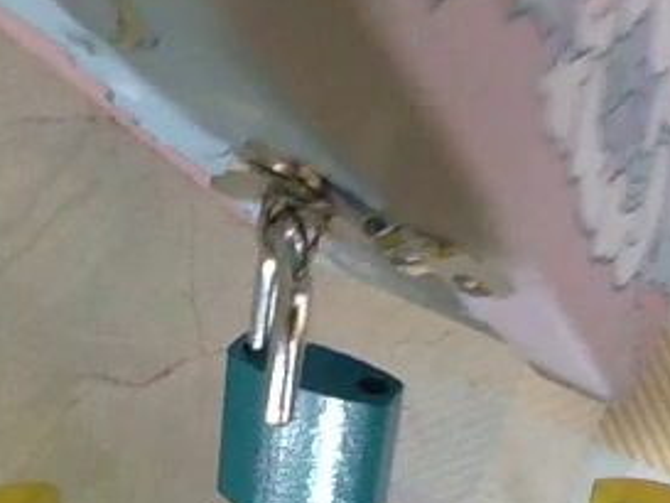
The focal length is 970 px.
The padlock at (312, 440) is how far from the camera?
Approximately 133 mm.
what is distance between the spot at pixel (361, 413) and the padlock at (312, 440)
About 8 mm apart.
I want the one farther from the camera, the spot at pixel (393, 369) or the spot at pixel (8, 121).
The spot at pixel (393, 369), it's more distant.
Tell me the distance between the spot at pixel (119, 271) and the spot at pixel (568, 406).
roughly 371 mm
